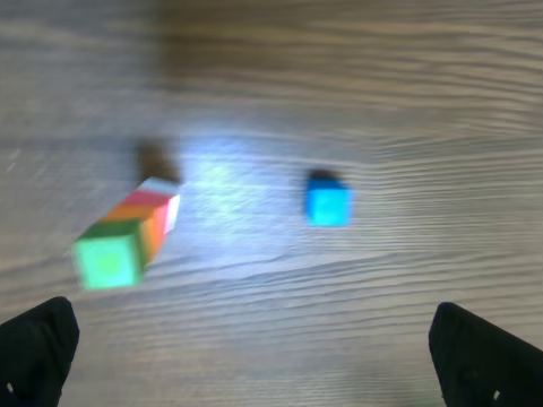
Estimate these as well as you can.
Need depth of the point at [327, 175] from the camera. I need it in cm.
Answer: roughly 27.2 centimeters
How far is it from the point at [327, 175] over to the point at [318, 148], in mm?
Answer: roughly 21 millimeters
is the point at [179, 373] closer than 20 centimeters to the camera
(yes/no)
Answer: no
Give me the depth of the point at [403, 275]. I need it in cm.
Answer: roughly 30.3 centimeters
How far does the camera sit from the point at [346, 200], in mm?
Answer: roughly 251 millimeters
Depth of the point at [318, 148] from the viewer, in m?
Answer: roughly 0.265 meters
